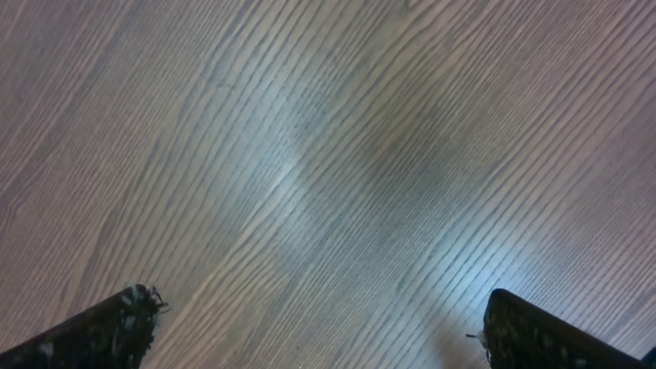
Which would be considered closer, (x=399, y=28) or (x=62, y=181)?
(x=399, y=28)

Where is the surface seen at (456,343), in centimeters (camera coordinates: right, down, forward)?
(14.4, 17.5, 36.1)

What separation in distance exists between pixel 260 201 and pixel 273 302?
0.112 m

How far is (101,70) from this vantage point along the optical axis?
0.321m

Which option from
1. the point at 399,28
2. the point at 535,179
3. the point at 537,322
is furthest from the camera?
the point at 535,179

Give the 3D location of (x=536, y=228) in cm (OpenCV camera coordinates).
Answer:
(21.6, 4.6, 33.7)

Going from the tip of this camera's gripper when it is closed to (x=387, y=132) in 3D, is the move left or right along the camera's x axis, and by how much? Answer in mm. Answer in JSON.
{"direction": "right", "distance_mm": 62}

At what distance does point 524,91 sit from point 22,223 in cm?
52.9

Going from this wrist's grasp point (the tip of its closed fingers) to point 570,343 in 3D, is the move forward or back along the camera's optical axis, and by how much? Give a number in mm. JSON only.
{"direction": "back", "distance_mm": 31}

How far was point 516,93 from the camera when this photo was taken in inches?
12.42

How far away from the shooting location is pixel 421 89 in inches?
12.49

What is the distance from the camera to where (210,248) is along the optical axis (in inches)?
13.74

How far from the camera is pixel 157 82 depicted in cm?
32.2

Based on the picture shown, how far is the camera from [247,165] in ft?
1.094

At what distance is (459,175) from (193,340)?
0.337 m

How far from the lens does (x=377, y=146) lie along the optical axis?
327 millimetres

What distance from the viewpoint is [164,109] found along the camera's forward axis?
326 mm

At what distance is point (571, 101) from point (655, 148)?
0.096 metres

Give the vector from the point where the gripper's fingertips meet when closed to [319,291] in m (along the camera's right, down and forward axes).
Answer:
(-0.006, 0.081, 0.259)

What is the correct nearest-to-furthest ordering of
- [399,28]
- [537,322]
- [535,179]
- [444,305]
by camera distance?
[537,322] → [399,28] → [535,179] → [444,305]

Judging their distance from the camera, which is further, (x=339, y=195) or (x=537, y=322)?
(x=339, y=195)

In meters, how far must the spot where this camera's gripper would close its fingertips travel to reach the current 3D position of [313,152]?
0.244

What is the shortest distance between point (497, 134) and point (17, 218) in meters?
0.501

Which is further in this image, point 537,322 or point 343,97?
point 343,97

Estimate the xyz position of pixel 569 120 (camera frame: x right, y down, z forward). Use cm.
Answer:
(23.6, -6.1, 31.8)

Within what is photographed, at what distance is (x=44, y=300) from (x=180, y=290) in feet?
0.507

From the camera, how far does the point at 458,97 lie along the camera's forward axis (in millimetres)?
318
